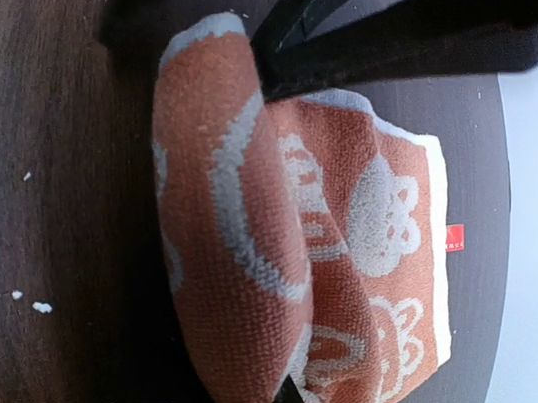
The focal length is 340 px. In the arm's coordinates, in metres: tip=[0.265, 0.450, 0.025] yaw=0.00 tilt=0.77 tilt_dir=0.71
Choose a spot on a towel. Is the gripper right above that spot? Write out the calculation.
Towel: at (342, 292)
Where the gripper would land: (225, 364)
Error right in the picture ≈ 0.028 m
Error up in the picture ≈ 0.024 m
Picture right, in the arm's axes = (cos(yaw), sin(yaw)) = (cos(0.00), sin(0.00)) = (1.000, 0.000)
Picture up, in the arm's axes = (-sin(yaw), cos(yaw)) = (0.000, 1.000)
Move = error right · picture right + error up · picture up = 0.028 · (1.000, 0.000) + 0.024 · (0.000, 1.000) = (0.028, 0.024) m
New position = tip + move = (0.265, 0.450) + (0.028, 0.024) = (0.293, 0.474) m
Distance to move = √(0.028² + 0.024²) = 0.037 m
Lined up (within 0.02 m)? 0.037 ≥ 0.02, so no
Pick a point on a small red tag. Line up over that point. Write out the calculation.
Small red tag: at (453, 230)
Where the gripper would land: (225, 364)
Error right in the picture ≈ 0.207 m
Error up in the picture ≈ 0.032 m
Picture right, in the arm's axes = (cos(yaw), sin(yaw)) = (cos(0.00), sin(0.00)) = (1.000, 0.000)
Picture up, in the arm's axes = (-sin(yaw), cos(yaw)) = (0.000, 1.000)
Move = error right · picture right + error up · picture up = 0.207 · (1.000, 0.000) + 0.032 · (0.000, 1.000) = (0.207, 0.032) m
New position = tip + move = (0.265, 0.450) + (0.207, 0.032) = (0.472, 0.482) m
Distance to move = √(0.207² + 0.032²) = 0.209 m
Already lined up (within 0.02 m)? 0.209 ≥ 0.02, so no
